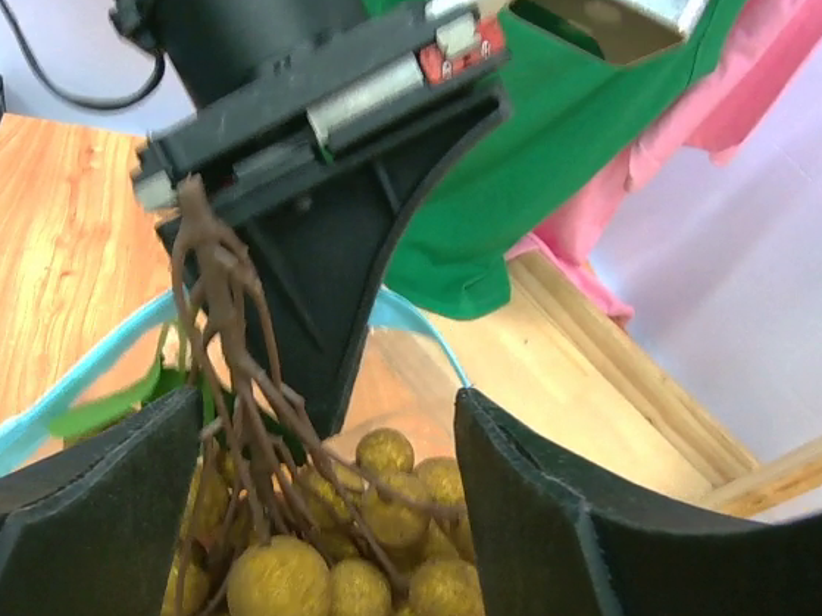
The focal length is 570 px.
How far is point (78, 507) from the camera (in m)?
0.083
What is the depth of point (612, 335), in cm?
60.0
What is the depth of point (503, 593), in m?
0.105
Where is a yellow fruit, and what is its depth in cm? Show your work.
Pixel: (278, 581)
Edges: (227, 591), (328, 591)
Size in pixels = 328 - 227 = 101 px
True size ≈ 2.6 cm
Distance = focal length · true size / size in pixels = 570 · 2.6 / 101 = 14.7 cm
